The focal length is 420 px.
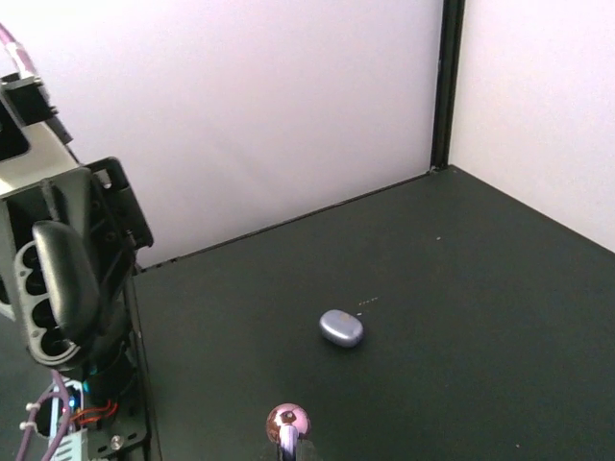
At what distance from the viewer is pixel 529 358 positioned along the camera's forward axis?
21.08 inches

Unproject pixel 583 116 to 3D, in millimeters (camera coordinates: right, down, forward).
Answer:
(427, -177, 671)

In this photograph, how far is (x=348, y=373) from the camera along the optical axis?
0.538m

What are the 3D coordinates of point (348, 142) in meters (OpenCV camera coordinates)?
(0.085, -0.186, 0.888)

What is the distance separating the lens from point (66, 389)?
542mm

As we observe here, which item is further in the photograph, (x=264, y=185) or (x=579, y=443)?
(x=264, y=185)

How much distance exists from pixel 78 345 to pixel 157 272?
0.596 metres

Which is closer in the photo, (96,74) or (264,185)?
(96,74)

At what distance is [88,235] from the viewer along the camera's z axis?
0.714 feet

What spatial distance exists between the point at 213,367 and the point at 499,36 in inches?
29.00

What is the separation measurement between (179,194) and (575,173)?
691mm

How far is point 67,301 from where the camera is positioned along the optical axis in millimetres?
165

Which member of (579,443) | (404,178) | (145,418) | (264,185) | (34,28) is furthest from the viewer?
(404,178)

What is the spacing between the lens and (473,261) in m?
0.690

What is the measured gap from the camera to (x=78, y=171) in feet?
0.763

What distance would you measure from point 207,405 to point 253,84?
53.3cm

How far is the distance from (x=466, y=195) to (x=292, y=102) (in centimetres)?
39.1

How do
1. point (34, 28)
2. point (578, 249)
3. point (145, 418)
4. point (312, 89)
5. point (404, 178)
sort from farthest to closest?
point (404, 178) > point (312, 89) > point (578, 249) > point (34, 28) > point (145, 418)

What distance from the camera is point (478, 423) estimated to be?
474mm

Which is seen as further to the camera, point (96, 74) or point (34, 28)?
point (96, 74)

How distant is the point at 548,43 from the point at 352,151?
38.4 cm

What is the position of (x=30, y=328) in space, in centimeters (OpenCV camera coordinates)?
(-12.3, 4.4, 17.5)

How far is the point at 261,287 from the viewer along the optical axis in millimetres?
683
